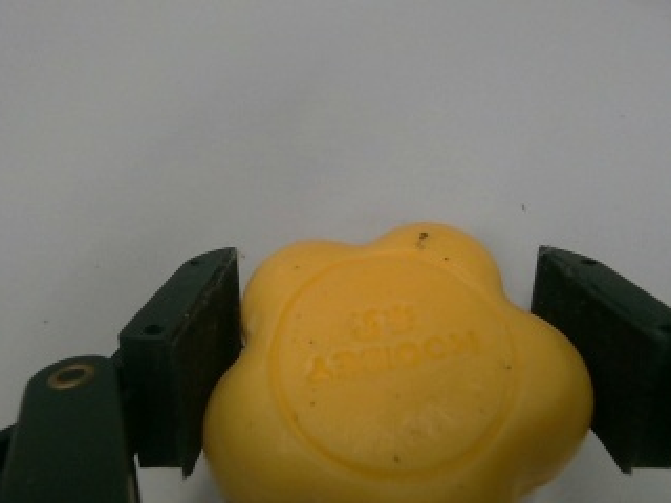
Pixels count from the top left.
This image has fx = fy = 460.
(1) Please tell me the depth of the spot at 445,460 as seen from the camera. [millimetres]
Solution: Depth: 65mm.
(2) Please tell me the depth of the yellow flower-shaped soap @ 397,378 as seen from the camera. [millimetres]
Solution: Depth: 71mm.
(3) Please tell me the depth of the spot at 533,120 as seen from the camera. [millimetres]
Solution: Depth: 139mm.
